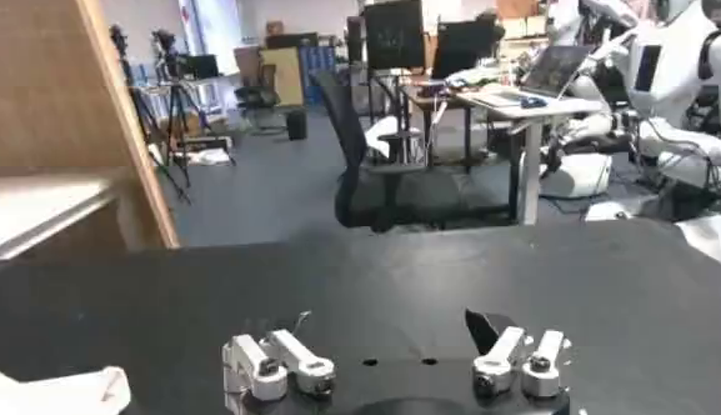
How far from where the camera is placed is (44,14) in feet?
4.21

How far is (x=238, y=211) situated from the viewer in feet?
10.54

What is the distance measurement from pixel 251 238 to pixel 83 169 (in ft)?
4.64

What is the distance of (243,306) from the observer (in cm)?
49.4

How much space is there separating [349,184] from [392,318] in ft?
4.21

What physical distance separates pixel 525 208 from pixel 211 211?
2.43m

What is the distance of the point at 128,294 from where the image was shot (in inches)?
21.61

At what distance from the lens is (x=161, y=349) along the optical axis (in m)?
0.43

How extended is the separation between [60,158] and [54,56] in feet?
1.10

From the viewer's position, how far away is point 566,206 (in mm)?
2649

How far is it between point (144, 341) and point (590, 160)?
2.87 m

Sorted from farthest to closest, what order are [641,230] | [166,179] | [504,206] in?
[166,179], [504,206], [641,230]

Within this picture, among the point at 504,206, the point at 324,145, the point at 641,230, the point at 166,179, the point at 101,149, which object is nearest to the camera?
the point at 641,230

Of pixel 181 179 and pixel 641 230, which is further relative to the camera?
pixel 181 179

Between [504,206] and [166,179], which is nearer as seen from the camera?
[504,206]

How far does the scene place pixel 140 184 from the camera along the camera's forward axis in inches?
45.32

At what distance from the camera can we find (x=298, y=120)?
5.46 m

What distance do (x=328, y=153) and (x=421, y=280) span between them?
422.9 centimetres

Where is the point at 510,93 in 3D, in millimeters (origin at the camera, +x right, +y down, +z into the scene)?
(711, -540, 1919)

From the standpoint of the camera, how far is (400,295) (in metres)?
0.48

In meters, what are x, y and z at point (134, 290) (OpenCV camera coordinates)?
(-0.307, 0.113, 0.554)

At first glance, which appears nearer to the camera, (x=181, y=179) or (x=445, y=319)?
(x=445, y=319)

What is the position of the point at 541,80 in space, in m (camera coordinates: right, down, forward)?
(0.822, -0.573, 1.831)
